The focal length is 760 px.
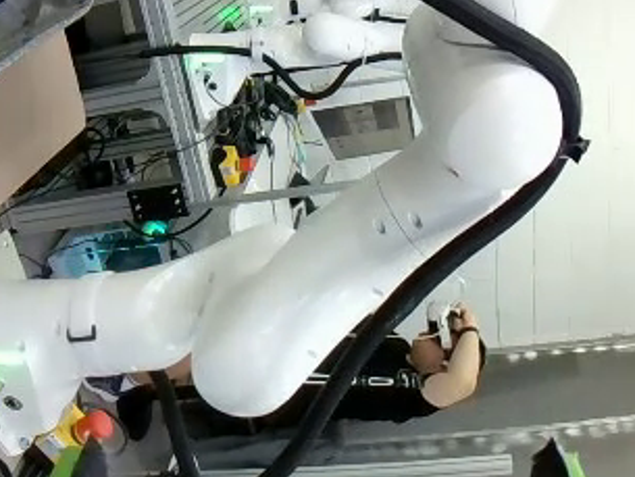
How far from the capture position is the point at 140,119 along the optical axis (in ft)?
6.543

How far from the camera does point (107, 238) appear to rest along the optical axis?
83.86 inches

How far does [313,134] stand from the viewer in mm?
2630

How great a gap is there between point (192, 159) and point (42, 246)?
25.83 inches

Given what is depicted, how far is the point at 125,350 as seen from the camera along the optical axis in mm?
752

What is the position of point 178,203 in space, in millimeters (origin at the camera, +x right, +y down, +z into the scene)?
(-352, -91, 1892)

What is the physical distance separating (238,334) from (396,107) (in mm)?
1933

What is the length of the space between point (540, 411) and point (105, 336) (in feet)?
10.561

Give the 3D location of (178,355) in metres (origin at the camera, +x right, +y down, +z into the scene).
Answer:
(-0.143, 0.120, 0.763)

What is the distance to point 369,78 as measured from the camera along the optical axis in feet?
8.111

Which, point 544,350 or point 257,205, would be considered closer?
point 257,205

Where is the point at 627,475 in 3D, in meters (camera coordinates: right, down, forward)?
(1.498, 1.117, 3.298)

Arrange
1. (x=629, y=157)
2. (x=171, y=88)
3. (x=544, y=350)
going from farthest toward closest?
1. (x=544, y=350)
2. (x=629, y=157)
3. (x=171, y=88)

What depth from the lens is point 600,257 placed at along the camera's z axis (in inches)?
143.25

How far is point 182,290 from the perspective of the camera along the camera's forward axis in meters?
0.762

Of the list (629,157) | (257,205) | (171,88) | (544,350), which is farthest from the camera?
(544,350)

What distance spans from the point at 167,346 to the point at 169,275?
7.4cm

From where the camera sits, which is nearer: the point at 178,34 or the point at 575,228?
the point at 178,34

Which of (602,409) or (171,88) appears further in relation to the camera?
(602,409)

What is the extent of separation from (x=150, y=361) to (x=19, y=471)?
0.272 m

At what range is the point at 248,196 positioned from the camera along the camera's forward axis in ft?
6.413

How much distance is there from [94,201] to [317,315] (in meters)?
1.370

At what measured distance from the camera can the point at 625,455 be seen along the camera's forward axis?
338.5cm
